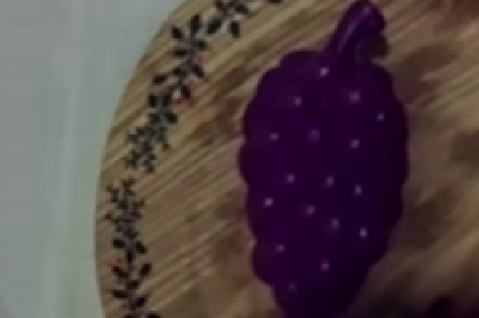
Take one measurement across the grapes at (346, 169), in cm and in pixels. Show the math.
True size: about 6.5 cm
Opposite edges: (246, 184), (407, 161)
Apparent size = sqrt((407 - 246)^2 + (184 - 161)^2) = 163 px
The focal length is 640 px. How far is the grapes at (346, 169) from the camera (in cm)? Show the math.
Depth = focal length * true size / apparent size = 640 * 6.5 / 163 = 25.5 cm
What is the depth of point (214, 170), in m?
0.304
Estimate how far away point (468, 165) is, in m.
0.262
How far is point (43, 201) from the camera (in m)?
0.351
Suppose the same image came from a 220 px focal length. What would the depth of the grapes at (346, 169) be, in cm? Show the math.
Depth = focal length * true size / apparent size = 220 * 6.5 / 163 = 8.8 cm
